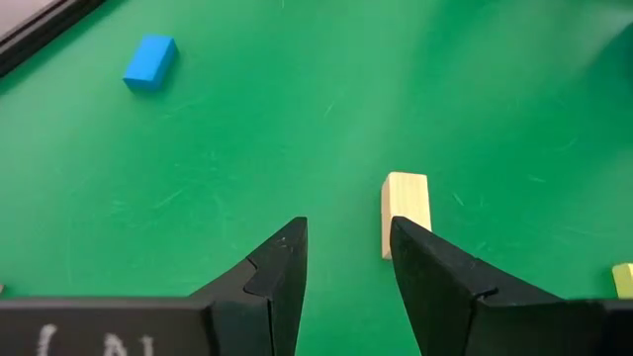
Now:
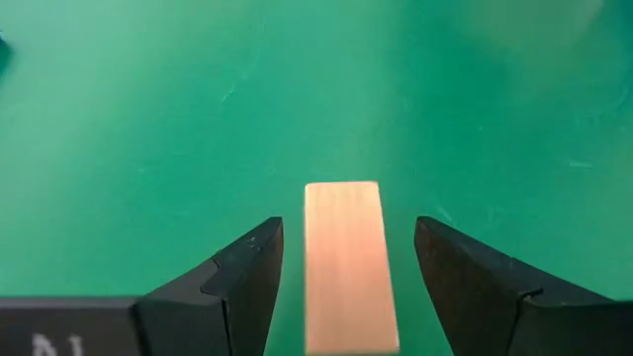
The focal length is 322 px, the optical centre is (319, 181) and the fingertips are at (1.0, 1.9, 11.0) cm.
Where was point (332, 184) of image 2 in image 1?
[404, 174]
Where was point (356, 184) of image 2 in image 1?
[415, 175]
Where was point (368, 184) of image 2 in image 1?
[421, 176]
